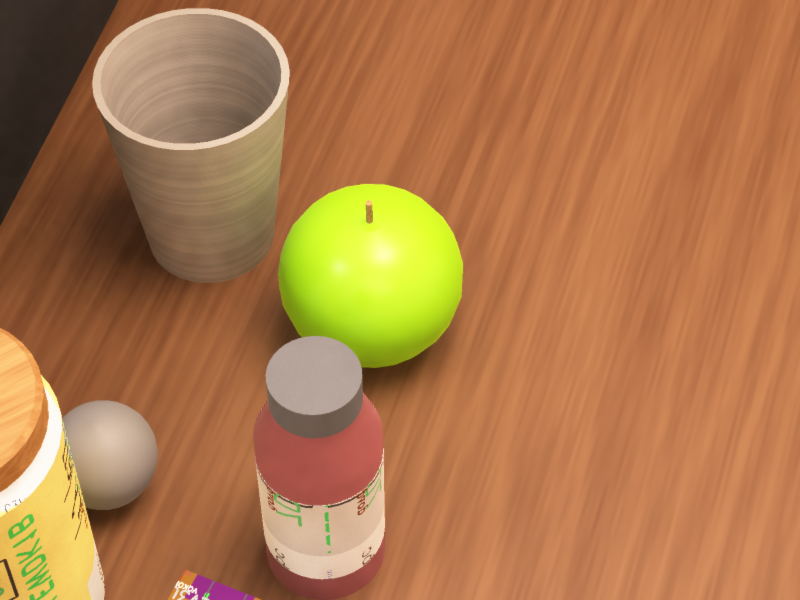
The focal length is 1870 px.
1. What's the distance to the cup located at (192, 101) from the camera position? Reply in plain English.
The cup located at (192, 101) appears at a camera distance of 732 millimetres.
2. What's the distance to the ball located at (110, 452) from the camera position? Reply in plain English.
The ball located at (110, 452) appears at a camera distance of 648 millimetres.
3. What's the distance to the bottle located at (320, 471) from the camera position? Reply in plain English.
The bottle located at (320, 471) appears at a camera distance of 591 millimetres.
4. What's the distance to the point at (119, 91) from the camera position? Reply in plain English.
The point at (119, 91) appears at a camera distance of 702 millimetres.
